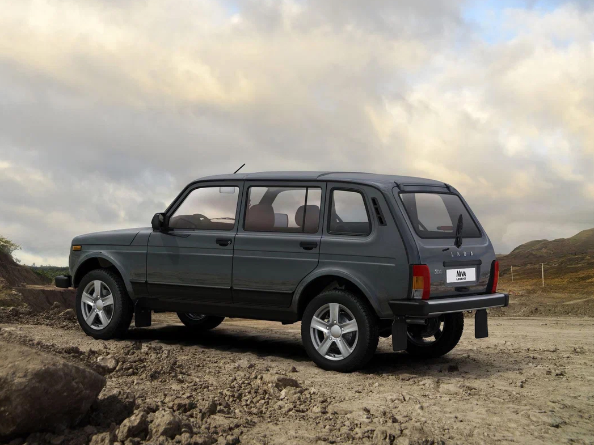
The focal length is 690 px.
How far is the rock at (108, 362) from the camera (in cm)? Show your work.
Edges: (96, 362), (118, 362)
Real size: about 19.8 cm
Size in the image = 118 - 96 = 22 px
Depth = focal length * real size / size in the image = 690 * 19.8 / 22 = 621.0 cm
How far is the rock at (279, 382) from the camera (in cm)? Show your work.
Edges: (262, 379), (300, 385)
Real size: about 33.6 cm
Size in the image = sqrt((300 - 262)^2 + (385 - 379)^2) = 38 px
Depth = focal length * real size / size in the image = 690 * 33.6 / 38 = 610.1 cm
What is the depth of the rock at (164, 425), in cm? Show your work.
Edges: (148, 426), (181, 426)
Real size: about 19.6 cm
Size in the image = 181 - 148 = 33 px
Depth = focal length * real size / size in the image = 690 * 19.6 / 33 = 409.8 cm
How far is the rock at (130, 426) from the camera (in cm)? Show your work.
Edges: (117, 435), (147, 418)
Real size: about 20.6 cm
Size in the image = sqrt((147 - 117)^2 + (435 - 418)^2) = 34 px
Depth = focal length * real size / size in the image = 690 * 20.6 / 34 = 418.1 cm
